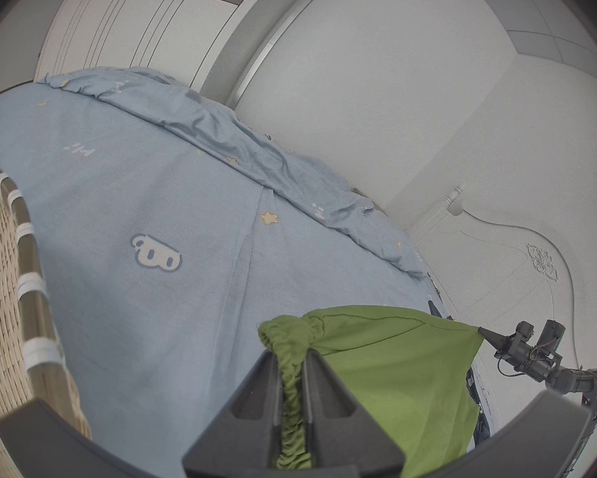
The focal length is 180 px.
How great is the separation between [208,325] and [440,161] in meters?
1.877

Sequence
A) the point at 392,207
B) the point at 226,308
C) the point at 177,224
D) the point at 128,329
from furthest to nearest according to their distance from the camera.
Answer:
the point at 392,207, the point at 177,224, the point at 226,308, the point at 128,329

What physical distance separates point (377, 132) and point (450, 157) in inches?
25.74

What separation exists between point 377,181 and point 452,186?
617 millimetres

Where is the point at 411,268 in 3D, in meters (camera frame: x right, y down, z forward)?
(0.442, 0.109, 0.652)

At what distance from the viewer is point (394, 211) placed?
61.55 inches

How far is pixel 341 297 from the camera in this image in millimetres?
279

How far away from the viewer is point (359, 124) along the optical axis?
1.241m

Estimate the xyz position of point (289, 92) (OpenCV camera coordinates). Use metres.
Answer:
(-0.056, -1.012, 1.093)

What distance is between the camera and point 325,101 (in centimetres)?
114.2

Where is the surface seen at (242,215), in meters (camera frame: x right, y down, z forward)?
(-0.084, -0.037, 0.270)

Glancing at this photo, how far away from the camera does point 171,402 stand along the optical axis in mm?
74

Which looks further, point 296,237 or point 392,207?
point 392,207

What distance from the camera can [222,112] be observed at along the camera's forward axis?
426 millimetres

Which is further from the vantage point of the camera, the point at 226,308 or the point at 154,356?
the point at 226,308

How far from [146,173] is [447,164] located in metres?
1.805

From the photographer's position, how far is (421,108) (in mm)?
1145

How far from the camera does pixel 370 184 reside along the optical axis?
5.022 ft

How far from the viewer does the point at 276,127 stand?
1.236 metres

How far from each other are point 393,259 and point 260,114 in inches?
49.81

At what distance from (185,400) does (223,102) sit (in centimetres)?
147.7

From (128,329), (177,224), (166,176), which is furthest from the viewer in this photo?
(166,176)

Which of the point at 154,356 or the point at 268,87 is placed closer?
the point at 154,356
